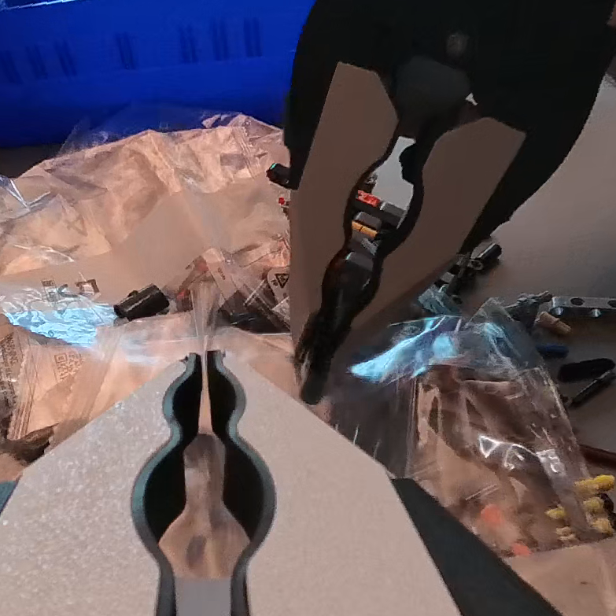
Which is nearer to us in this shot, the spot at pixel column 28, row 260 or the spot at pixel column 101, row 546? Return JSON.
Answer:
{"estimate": "spot at pixel column 101, row 546"}
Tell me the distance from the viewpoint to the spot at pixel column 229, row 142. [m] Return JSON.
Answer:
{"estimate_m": 0.398}
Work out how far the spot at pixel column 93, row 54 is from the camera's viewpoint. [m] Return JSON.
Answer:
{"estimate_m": 0.486}
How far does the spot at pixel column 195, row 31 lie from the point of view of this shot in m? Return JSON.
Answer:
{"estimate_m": 0.477}
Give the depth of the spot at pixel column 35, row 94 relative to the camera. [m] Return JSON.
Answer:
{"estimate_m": 0.505}
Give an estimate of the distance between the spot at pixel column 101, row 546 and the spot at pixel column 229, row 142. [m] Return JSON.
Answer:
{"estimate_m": 0.347}
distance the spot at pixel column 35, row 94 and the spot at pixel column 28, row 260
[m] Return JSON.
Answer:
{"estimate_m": 0.221}
